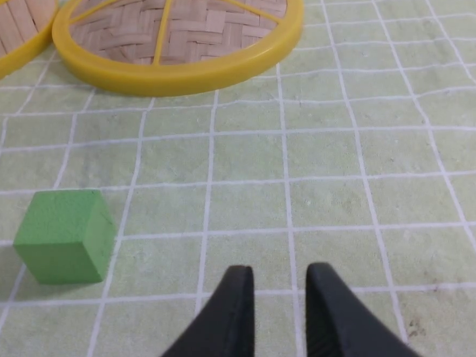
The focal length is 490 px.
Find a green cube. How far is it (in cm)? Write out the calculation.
Pixel: (67, 232)
Endpoints: (14, 238), (115, 235)
Span in pixels = √((115 − 14)² + (238 − 235)²) = 101 px
True span ≈ 5.1 cm
Distance from the camera = focal length × true span ÷ span in pixels = 490 × 5.1 ÷ 101 = 24.7 cm
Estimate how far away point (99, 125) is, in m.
0.346
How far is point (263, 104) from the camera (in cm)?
35.5
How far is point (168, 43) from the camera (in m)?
0.382
